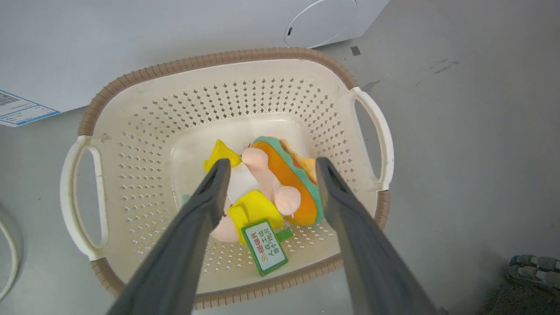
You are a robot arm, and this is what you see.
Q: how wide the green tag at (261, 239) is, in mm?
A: 31 millimeters
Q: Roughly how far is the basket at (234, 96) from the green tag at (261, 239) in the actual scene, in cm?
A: 19.4 centimeters
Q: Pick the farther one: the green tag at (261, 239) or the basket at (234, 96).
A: the basket
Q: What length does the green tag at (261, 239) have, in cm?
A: 5.2 centimeters
